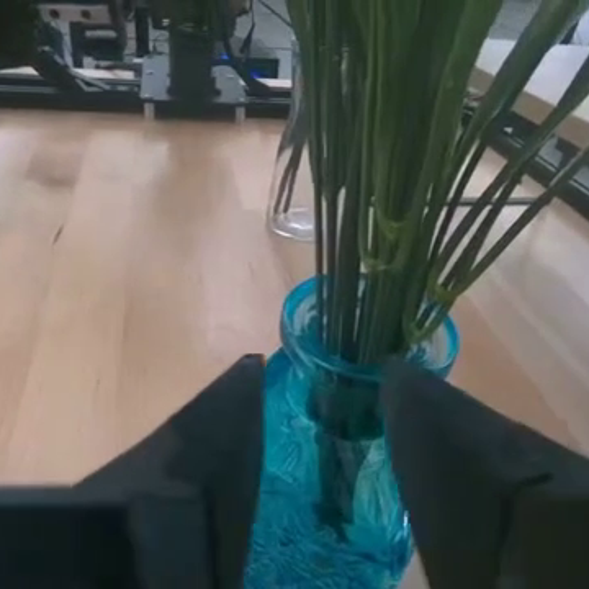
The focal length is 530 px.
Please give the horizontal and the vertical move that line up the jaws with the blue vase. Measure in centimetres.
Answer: The move is 0.3cm right and 5.0cm down.
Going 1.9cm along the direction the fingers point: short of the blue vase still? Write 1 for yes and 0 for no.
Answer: 0
